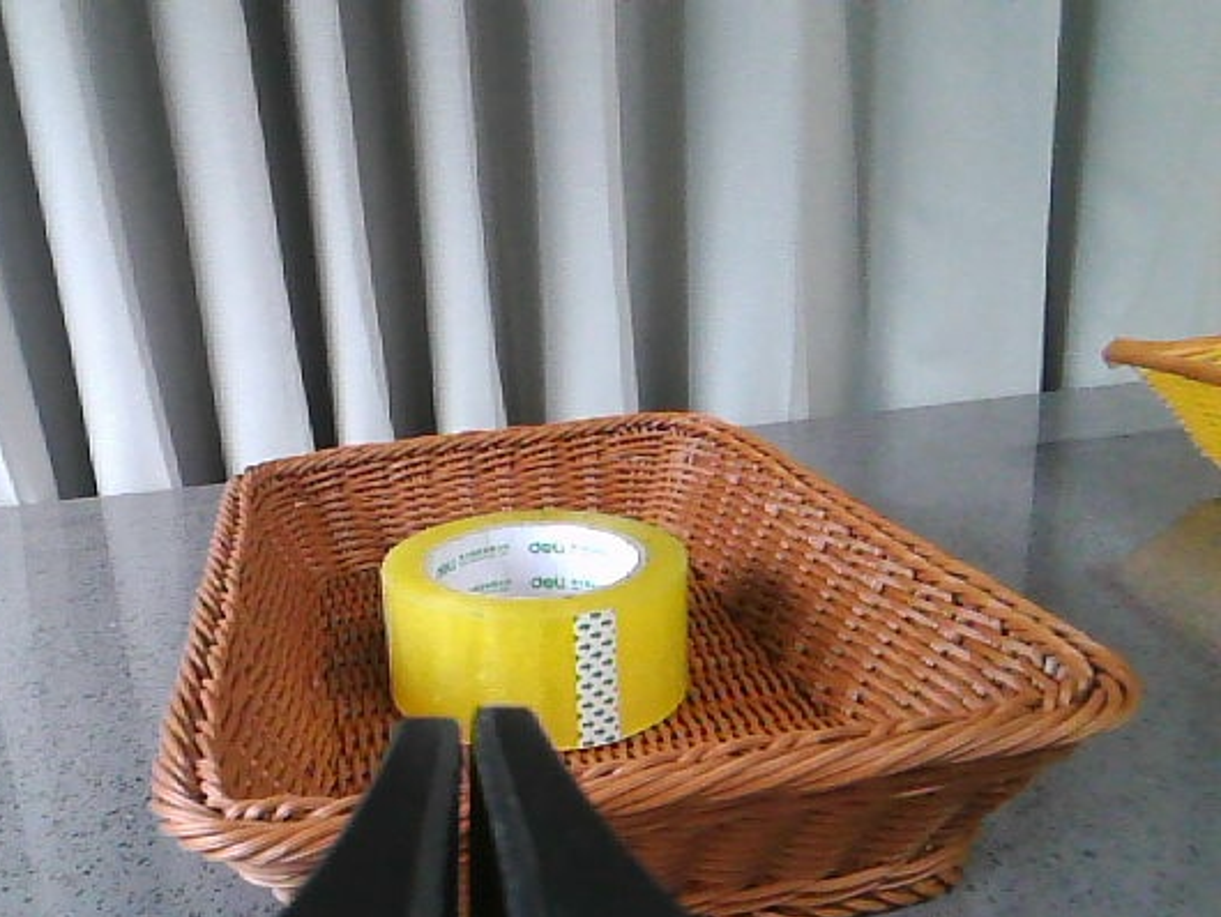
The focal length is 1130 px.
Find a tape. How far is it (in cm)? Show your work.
Pixel: (554, 611)
Edge pixels: (388, 628), (685, 628)
Span in pixels = 685 - 388 = 297 px
Real span ≈ 10.2 cm
Distance = focal length * real span / span in pixels = 1130 * 10.2 / 297 = 38.8 cm
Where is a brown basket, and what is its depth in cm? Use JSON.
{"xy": [881, 692], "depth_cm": 36.4}
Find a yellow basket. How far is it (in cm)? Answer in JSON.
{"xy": [1182, 369], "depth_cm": 57.0}
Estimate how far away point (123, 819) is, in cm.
37.7
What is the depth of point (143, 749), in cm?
42.1
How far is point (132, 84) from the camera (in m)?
0.715
